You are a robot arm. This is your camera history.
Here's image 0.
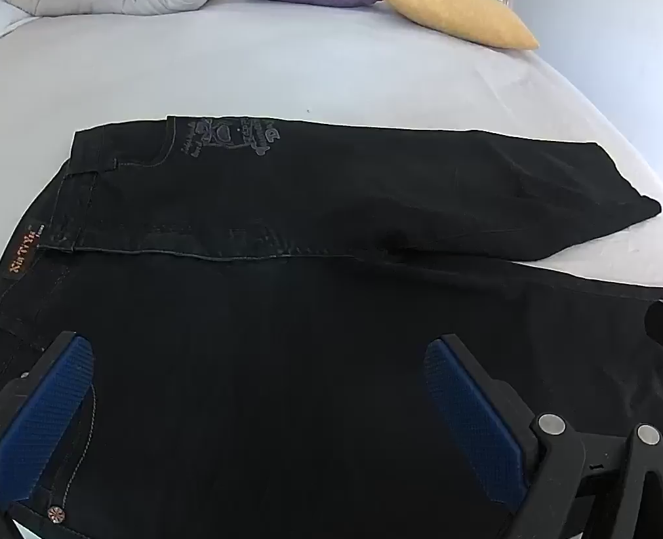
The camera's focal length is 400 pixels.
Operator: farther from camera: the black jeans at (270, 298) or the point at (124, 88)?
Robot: The point at (124, 88), I'd say.
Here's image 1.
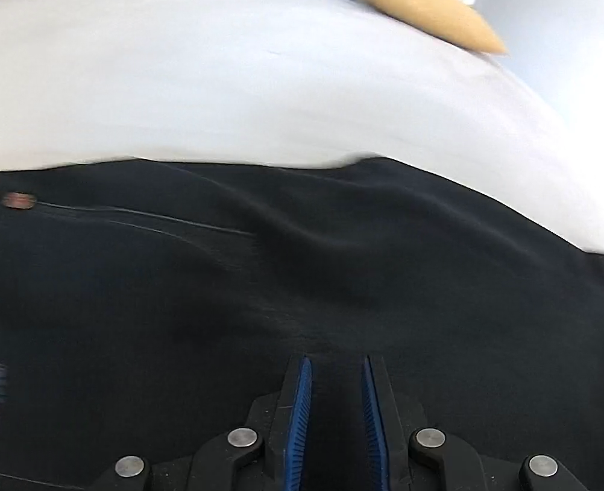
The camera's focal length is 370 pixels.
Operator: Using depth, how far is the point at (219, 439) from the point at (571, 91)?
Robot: Around 203.9cm.
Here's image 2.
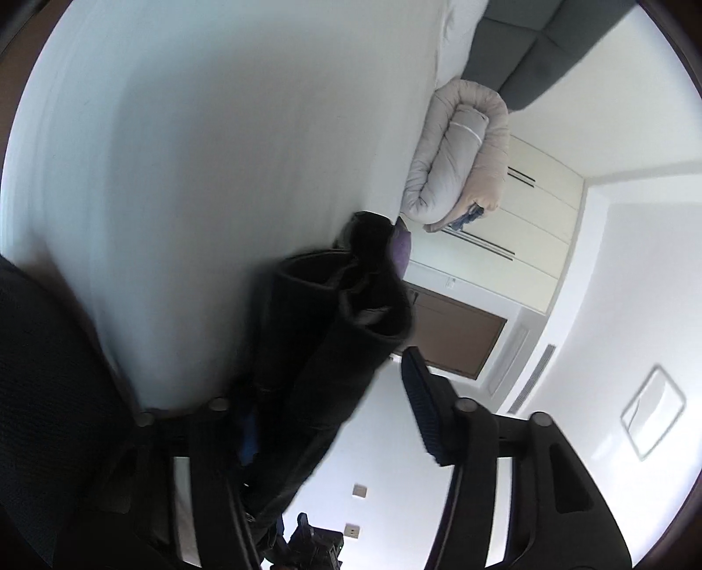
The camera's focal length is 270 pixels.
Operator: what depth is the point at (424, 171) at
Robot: The depth is 119.3cm.
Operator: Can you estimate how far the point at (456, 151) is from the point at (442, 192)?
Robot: ~24.0cm
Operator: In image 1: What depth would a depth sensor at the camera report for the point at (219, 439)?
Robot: I'd say 7.5cm.
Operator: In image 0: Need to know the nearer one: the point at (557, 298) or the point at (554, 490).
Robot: The point at (554, 490) is nearer.
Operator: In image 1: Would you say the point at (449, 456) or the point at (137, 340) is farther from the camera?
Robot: The more distant is the point at (137, 340).
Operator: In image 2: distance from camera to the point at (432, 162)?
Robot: 119.1cm.
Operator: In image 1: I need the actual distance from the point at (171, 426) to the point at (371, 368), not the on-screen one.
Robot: Close to 6.6cm.
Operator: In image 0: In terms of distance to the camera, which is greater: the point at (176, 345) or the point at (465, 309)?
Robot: Looks like the point at (465, 309).
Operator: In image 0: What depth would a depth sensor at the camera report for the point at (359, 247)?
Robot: 34.5cm from the camera.
